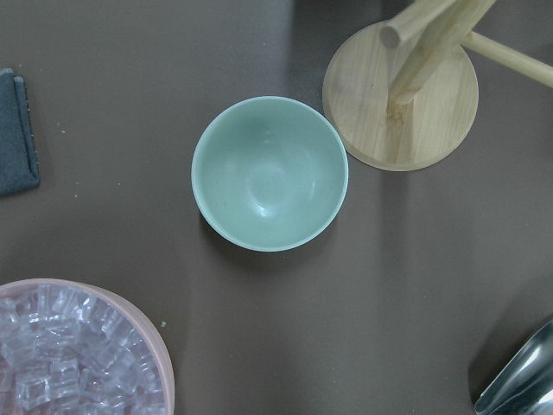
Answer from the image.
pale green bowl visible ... yes
